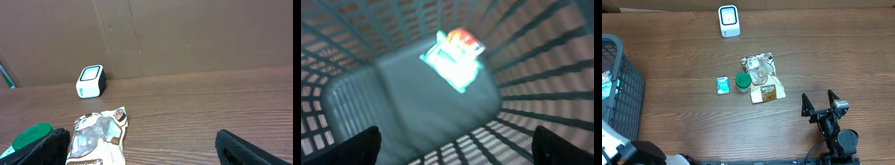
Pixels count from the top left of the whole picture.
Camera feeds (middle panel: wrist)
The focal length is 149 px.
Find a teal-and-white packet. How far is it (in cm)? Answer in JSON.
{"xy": [453, 58], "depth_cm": 33.5}
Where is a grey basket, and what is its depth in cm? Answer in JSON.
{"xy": [530, 91], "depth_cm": 25.3}
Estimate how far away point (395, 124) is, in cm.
32.5
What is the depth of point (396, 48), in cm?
32.0
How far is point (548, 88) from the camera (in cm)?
21.5
